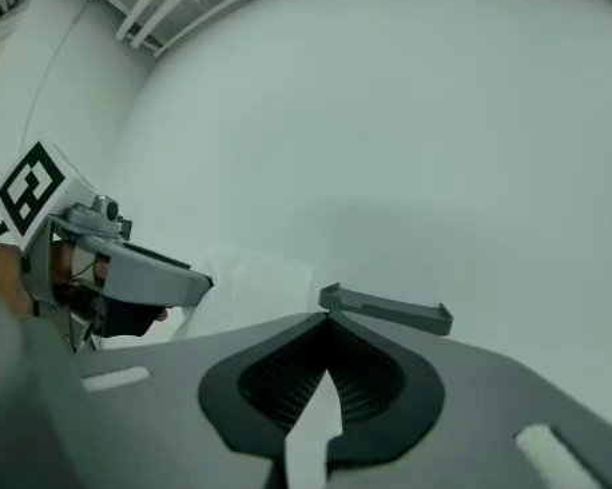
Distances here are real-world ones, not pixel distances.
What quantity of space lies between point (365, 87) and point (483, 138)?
25.9 cm

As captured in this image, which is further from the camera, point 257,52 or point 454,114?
point 257,52

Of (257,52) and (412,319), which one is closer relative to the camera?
(412,319)

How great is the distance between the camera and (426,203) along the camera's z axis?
0.281 meters

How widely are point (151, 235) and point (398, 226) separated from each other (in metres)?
0.810

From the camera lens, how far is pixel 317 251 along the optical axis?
363 millimetres

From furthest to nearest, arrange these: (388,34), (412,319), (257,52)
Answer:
(257,52) > (388,34) > (412,319)

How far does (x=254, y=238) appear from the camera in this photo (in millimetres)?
429

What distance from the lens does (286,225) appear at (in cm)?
39.5

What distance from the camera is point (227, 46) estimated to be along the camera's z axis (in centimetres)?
63.0

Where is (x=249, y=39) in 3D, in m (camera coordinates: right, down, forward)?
(-0.259, -0.813, 0.563)

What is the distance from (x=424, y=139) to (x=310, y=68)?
362 mm

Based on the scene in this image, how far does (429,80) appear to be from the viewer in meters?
0.274

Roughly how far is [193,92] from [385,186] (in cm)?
91.8

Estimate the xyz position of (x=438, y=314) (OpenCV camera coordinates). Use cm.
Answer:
(17.4, 10.0, 23.5)

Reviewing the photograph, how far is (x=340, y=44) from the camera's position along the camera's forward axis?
1.229ft

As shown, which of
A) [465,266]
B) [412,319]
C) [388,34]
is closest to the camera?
[412,319]

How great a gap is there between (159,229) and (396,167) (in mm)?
753

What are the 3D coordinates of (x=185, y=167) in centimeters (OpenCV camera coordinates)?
(-41.2, -24.4, 60.1)

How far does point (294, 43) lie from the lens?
44.8 cm

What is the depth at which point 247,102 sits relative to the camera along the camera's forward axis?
19.42 inches

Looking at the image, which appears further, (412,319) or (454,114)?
(454,114)

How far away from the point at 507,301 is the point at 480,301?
0.147 feet
